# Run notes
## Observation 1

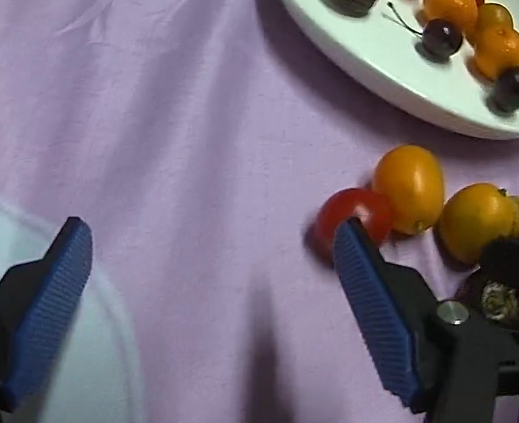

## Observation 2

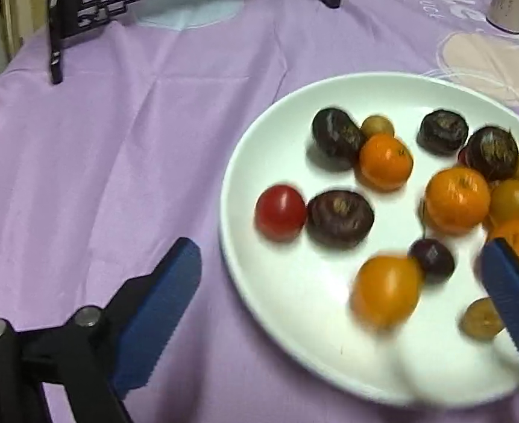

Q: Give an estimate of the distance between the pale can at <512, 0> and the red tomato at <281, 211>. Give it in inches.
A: 18.2 inches
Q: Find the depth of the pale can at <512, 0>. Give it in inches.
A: 14.3 inches
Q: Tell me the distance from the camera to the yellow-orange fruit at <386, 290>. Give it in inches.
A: 6.9 inches
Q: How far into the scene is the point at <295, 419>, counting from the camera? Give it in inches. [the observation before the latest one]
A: 5.9 inches
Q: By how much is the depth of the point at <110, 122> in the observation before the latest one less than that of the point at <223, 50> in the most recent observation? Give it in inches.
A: 7.4 inches
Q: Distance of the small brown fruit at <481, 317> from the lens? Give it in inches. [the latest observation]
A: 6.7 inches
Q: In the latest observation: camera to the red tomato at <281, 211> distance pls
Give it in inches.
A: 8.3 inches
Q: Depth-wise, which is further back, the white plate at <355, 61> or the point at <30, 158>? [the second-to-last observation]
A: The white plate at <355, 61>
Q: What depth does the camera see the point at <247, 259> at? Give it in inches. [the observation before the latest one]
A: 6.9 inches
